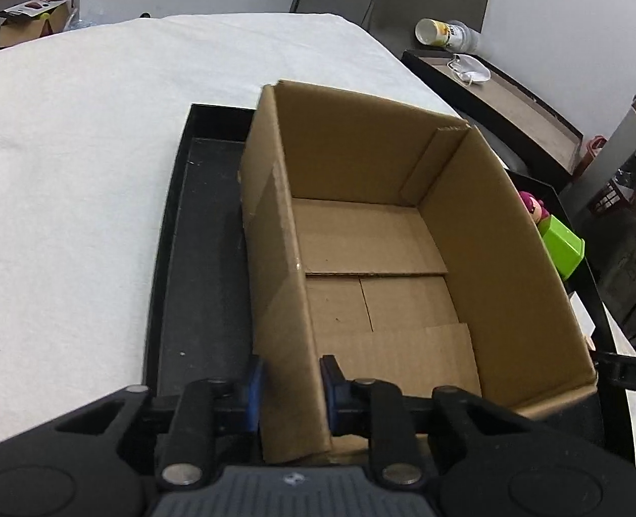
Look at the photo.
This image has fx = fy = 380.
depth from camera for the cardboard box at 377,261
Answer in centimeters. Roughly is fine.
25 cm
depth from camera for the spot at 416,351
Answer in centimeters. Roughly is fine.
22 cm
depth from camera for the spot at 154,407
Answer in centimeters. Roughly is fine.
9 cm
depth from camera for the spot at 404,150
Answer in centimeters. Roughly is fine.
25 cm
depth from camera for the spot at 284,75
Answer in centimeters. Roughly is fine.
41 cm
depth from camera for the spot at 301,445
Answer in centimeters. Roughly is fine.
11 cm
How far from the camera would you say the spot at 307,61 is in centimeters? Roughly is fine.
44 cm
